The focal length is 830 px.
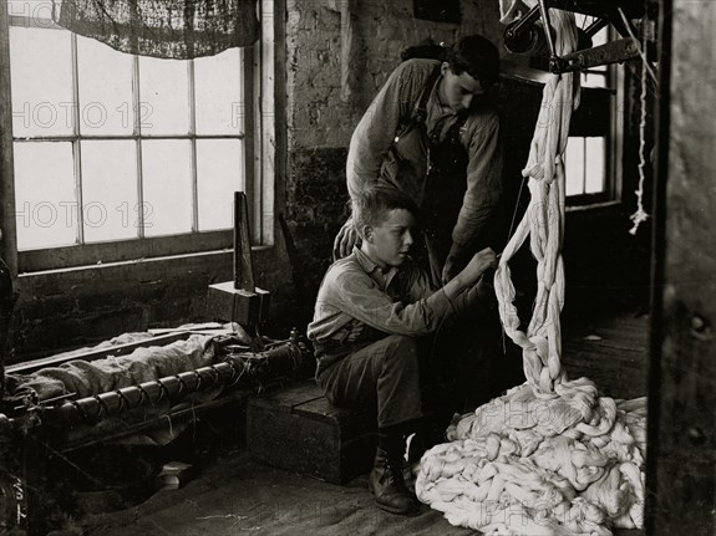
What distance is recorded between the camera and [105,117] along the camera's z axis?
4068 mm

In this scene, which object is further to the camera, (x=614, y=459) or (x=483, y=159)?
(x=483, y=159)

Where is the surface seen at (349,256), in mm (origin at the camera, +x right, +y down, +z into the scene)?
(-39, -50, 3713)

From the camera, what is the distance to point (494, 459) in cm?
332

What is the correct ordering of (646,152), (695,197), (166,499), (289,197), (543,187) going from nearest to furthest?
(695,197) < (543,187) < (166,499) < (289,197) < (646,152)

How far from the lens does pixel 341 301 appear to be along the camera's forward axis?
11.7 ft

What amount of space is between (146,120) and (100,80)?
0.32 meters

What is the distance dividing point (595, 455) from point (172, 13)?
9.36 feet

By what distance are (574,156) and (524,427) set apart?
4824mm

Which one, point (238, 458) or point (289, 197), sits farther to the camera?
point (289, 197)

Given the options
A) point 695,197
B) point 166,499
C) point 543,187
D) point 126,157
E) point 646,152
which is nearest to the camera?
point 695,197

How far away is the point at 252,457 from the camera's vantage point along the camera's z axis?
3964 mm

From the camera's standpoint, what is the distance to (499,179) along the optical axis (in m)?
4.27

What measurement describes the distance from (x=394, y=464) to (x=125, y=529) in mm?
1097

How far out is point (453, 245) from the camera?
428 cm

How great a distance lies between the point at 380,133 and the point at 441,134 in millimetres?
327

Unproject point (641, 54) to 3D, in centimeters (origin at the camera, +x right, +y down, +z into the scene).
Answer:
(63, -48, 186)

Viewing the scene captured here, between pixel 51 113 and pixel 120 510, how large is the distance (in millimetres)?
1824

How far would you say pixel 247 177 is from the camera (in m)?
4.84

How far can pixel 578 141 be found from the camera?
773 cm

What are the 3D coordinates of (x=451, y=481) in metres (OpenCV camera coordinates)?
(0.38, 0.86, 3.35)

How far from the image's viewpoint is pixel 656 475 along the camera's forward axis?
1.02 metres

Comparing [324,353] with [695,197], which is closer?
[695,197]
